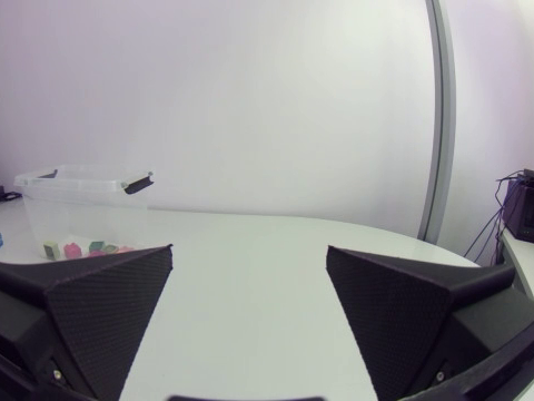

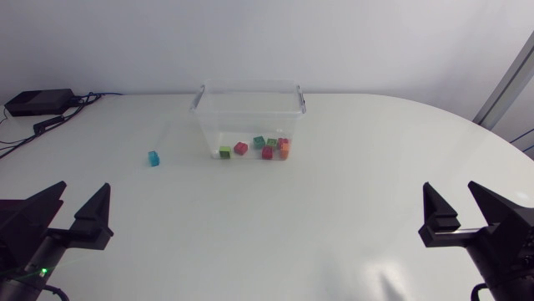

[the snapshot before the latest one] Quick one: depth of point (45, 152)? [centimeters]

around 69.6 centimetres

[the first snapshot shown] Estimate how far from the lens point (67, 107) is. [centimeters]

around 66.3 centimetres

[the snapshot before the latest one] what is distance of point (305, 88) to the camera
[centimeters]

around 72.7 centimetres

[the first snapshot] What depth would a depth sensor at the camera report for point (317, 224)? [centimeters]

around 75.0 centimetres

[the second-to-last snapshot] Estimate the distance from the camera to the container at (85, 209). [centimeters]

around 34.3 centimetres

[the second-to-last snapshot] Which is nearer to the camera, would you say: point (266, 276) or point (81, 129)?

point (266, 276)

